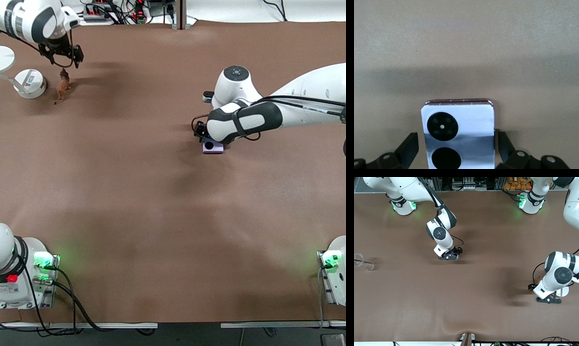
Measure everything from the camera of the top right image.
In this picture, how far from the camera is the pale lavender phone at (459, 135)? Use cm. about 12.9 cm
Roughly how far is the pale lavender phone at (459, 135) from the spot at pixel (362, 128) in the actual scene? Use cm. about 12.5 cm
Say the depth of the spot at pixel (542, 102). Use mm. about 137 mm
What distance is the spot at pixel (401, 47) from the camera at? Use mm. about 139 mm
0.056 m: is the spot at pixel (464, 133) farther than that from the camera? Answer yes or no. yes
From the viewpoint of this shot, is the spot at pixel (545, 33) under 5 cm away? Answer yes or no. no
